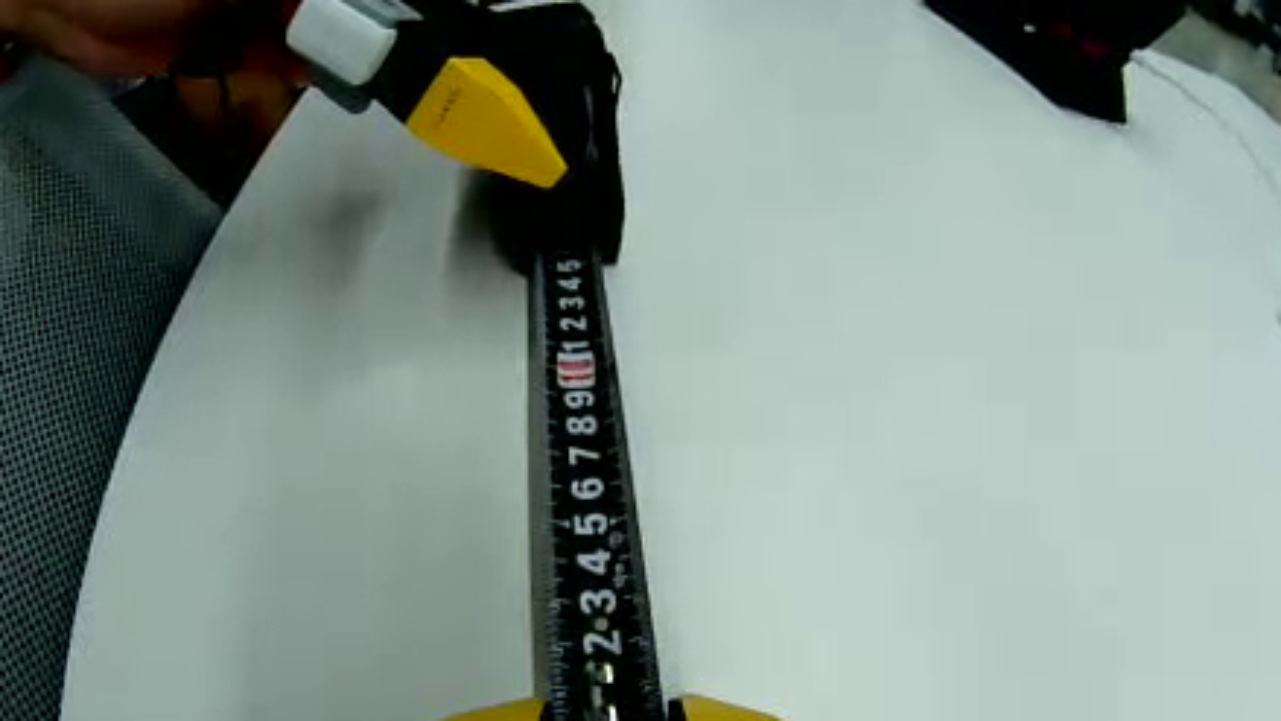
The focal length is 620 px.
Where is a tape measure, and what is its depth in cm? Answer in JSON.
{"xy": [599, 678], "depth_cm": 11.3}
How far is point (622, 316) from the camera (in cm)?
20.8
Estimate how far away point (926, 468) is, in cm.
16.5
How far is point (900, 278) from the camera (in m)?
0.212
